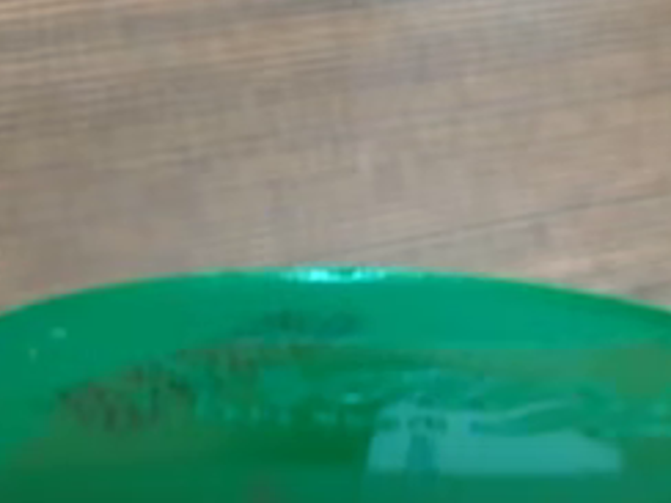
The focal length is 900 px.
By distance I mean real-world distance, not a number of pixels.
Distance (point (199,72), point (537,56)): 7 centimetres
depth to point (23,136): 18 centimetres
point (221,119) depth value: 18 centimetres
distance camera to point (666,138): 19 centimetres
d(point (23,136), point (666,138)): 13 centimetres
